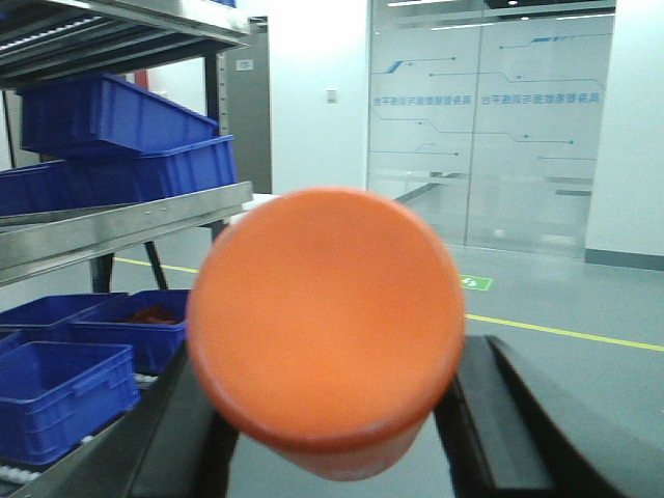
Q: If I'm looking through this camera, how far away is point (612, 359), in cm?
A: 222.1 cm
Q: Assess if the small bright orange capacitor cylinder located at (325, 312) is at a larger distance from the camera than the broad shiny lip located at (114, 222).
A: No
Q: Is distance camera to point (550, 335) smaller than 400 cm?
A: Yes
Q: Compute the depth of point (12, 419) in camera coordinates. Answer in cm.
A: 101.5 cm
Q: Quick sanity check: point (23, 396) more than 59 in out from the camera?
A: No
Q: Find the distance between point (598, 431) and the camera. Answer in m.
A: 0.076 m
